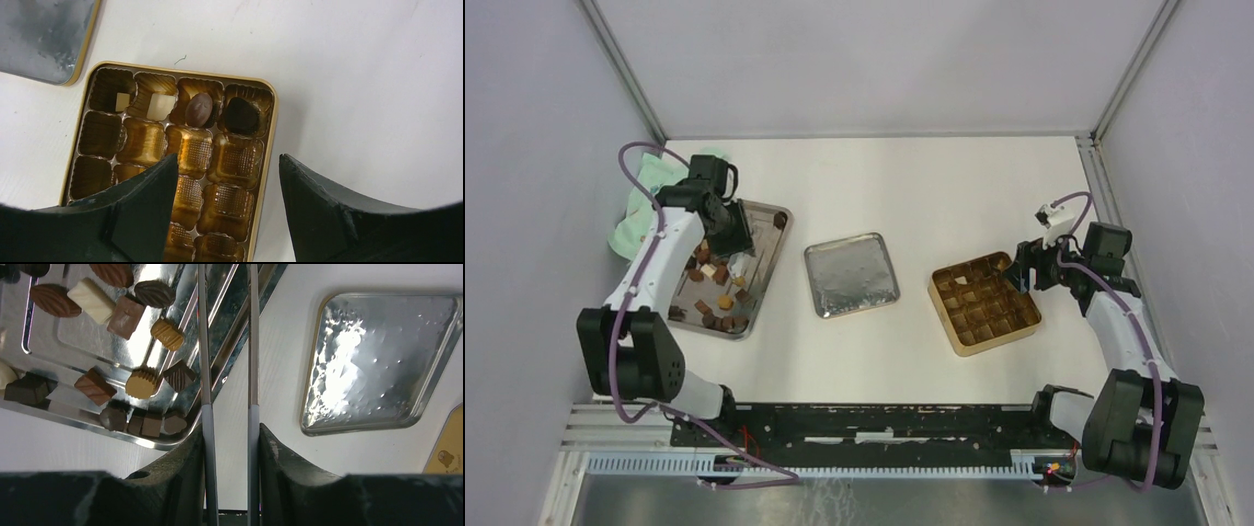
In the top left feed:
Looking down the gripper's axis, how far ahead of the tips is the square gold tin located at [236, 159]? 4.8 cm ahead.
